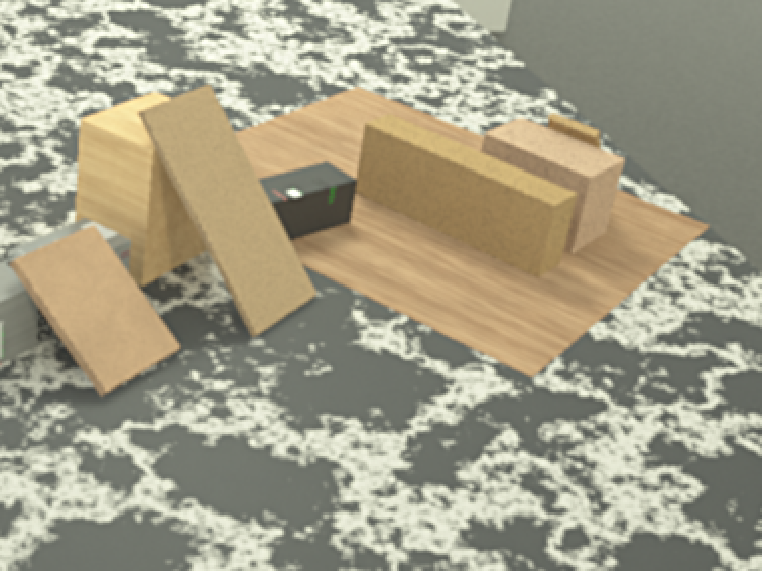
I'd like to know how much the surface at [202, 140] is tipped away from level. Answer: about 48 deg
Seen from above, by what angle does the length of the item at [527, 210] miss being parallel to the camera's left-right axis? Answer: about 36 deg
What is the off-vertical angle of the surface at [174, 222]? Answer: about 0 deg
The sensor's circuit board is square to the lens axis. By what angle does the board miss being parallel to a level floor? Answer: about 60 deg
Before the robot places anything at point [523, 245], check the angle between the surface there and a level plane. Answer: about 90 deg
